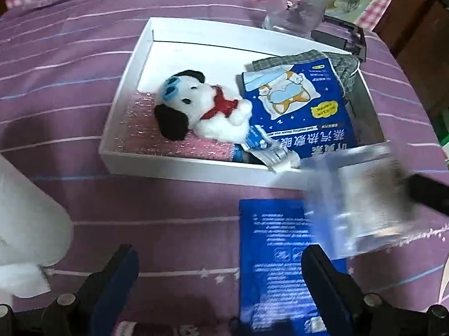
Which direction, right or left as seen in the image, should the plush toy be nudged to get it closer to the blue packet seen at (298, 101)? Format: JSON
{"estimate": "right"}
Is this statement true or false: the blue packet seen at (298, 101) is not to the left of the glittery pink sponge? Format: JSON
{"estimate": "true"}
After a vertical flip (top swapped with bottom), which half of the image would the glittery pink sponge be in, left or right? Format: JSON
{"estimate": "left"}
